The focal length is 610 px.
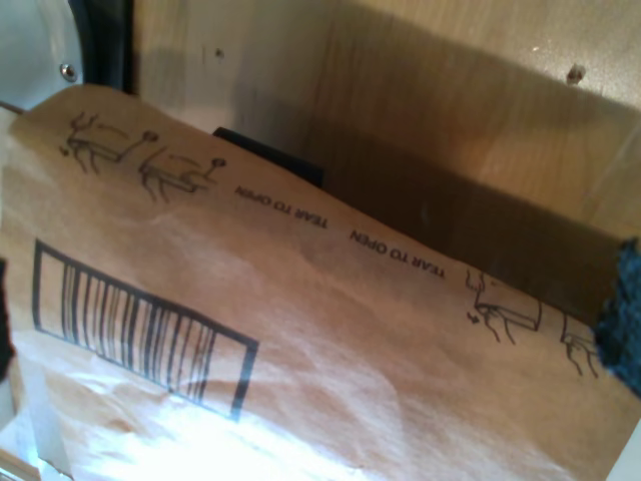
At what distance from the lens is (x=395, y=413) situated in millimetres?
164

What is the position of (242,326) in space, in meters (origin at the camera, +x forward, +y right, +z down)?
(0.168, -0.021, 0.023)

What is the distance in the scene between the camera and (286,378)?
0.561 feet

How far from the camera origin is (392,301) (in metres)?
0.16

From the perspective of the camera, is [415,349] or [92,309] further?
[92,309]

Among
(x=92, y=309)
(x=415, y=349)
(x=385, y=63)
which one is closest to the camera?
(x=415, y=349)

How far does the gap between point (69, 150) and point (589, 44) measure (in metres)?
0.16

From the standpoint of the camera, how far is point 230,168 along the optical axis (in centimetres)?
16.9

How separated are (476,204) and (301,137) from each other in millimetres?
75

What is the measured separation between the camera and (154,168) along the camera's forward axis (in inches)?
6.52

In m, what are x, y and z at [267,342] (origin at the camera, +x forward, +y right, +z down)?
(0.168, -0.014, 0.027)

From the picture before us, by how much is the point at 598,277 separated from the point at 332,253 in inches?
4.91

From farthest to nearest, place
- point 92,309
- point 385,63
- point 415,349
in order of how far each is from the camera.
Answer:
point 385,63 > point 92,309 > point 415,349

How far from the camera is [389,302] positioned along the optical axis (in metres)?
0.16

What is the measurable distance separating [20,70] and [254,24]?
96 millimetres

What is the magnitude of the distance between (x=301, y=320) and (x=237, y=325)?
0.02m

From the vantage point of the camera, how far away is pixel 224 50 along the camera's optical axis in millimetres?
243

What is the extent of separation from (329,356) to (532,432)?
0.180 ft

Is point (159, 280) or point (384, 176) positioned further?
point (384, 176)

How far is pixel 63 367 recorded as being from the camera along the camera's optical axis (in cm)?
21.1

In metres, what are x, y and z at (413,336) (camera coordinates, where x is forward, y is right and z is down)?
(0.156, 0.024, 0.023)

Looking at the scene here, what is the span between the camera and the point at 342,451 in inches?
6.97

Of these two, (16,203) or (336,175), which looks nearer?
(16,203)
